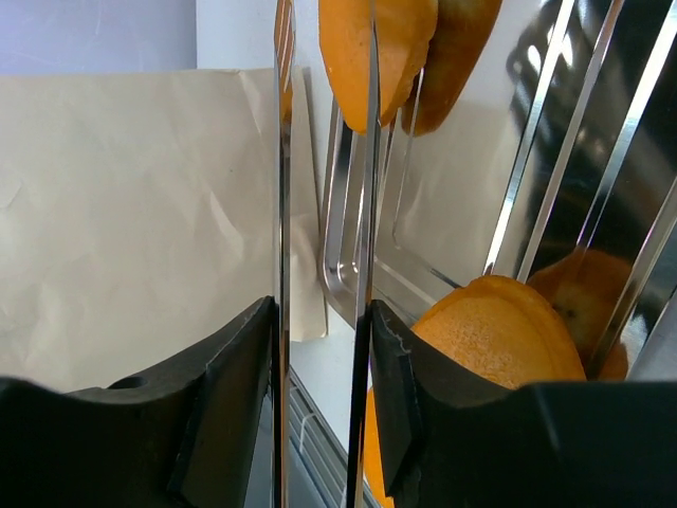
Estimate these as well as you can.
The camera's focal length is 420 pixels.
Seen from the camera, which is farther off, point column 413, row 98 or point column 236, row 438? point column 413, row 98
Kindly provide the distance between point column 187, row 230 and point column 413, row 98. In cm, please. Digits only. 19.0
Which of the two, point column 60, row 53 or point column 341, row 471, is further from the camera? point column 60, row 53
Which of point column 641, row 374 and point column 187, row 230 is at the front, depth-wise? point column 641, row 374
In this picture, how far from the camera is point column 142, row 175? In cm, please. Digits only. 29.7
